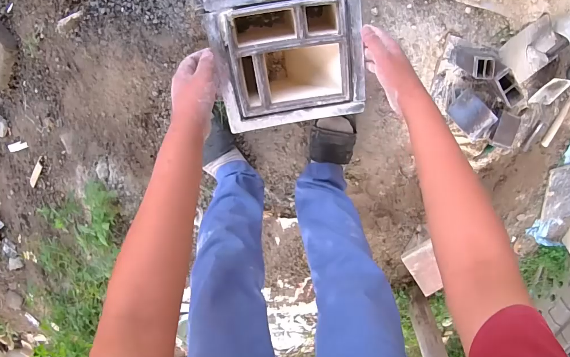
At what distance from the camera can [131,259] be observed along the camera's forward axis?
0.32m

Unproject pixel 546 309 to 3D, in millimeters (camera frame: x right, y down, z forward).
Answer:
(1268, 589, 1262)

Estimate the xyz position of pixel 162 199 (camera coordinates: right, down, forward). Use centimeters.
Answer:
(-13.2, 2.1, 36.5)

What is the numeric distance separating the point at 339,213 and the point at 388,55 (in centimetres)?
38.4

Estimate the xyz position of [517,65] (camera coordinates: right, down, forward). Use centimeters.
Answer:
(61.4, -31.8, 75.6)

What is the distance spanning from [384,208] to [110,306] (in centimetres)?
88.7

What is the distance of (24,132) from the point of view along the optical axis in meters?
0.96

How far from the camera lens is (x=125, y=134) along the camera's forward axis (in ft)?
2.67

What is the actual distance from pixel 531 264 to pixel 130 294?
163.1 centimetres

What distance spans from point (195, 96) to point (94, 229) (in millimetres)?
602

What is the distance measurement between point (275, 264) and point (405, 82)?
81.7 cm

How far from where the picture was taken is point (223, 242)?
23.98 inches

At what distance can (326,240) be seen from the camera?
0.69 meters

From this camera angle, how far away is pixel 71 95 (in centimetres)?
82.2

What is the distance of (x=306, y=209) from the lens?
32.42 inches

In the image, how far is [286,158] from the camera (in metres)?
0.93

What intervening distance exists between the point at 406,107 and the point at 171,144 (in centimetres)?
31.0

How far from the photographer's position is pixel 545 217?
1.11 meters
